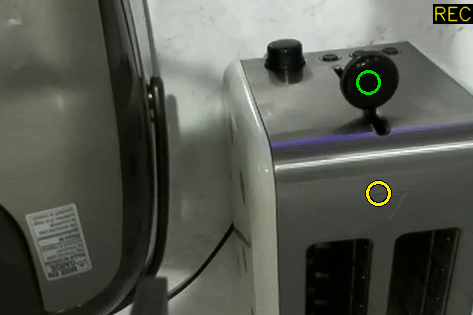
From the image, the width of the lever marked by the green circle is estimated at 3.2 cm.
